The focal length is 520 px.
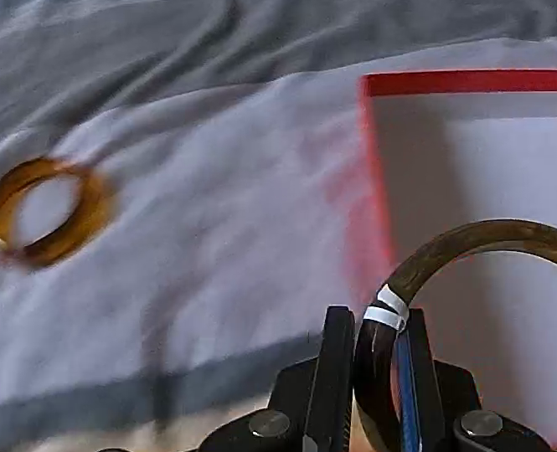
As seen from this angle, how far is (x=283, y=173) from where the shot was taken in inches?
11.43

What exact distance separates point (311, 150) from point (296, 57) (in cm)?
9.0

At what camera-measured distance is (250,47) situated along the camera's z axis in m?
0.362

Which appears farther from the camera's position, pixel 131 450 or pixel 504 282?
pixel 504 282

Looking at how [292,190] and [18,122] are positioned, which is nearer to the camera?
[292,190]

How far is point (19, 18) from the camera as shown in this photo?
16.79 inches

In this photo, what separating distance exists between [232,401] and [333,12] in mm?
302

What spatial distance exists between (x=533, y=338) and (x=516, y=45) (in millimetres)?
229

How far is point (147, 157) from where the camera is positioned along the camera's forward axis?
0.998 ft

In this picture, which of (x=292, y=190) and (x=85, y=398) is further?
(x=292, y=190)

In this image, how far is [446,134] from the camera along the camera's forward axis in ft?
0.956

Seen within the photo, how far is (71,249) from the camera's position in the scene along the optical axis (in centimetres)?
26.8

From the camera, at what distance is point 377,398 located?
103mm

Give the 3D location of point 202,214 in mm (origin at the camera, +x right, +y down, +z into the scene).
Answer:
(-41, -6, 278)

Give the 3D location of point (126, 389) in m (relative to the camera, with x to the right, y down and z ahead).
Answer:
(-0.071, 0.074, 0.220)

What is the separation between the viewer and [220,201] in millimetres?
282

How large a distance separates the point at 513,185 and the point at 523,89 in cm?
6.2

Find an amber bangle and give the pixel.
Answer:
(49, 211)
